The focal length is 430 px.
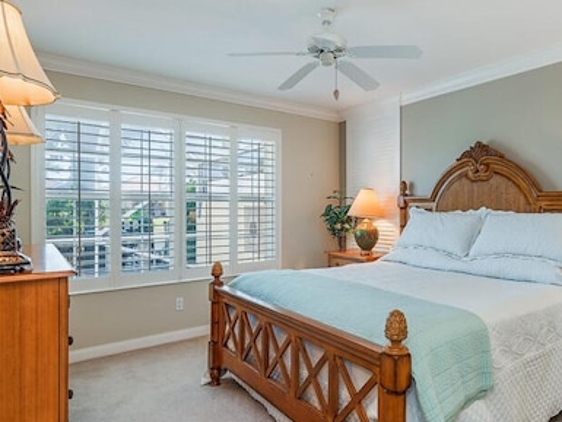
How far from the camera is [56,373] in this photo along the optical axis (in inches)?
65.0

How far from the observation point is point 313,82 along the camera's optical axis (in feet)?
14.1

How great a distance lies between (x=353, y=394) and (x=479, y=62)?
3055 mm

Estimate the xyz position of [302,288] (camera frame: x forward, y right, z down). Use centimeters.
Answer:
(271, 15, 48)

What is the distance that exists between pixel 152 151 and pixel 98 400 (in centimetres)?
224

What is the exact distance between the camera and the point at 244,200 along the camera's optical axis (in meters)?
4.97

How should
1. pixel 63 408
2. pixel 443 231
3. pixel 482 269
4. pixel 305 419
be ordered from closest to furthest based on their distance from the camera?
pixel 63 408, pixel 305 419, pixel 482 269, pixel 443 231

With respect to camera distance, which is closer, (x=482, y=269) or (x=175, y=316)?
(x=482, y=269)

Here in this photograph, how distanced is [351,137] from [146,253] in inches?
108

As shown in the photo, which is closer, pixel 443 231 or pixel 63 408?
pixel 63 408

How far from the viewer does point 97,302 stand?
419cm

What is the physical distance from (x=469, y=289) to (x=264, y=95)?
3251 mm

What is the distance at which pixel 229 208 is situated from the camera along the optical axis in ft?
16.0

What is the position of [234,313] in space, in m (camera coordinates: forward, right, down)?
(3.18, -0.31, 0.73)

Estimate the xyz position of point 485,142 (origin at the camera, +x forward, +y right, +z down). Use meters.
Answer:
(3.77, 1.90, -0.64)

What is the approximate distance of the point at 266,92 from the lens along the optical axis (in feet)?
15.8

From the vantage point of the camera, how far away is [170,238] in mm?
4548

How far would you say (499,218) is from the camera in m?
3.17

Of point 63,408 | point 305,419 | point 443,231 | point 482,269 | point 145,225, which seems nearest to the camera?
point 63,408

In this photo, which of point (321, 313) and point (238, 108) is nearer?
point (321, 313)

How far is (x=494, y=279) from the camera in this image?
2.85m

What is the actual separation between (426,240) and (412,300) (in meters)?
1.49

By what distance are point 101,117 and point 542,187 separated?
12.8 feet
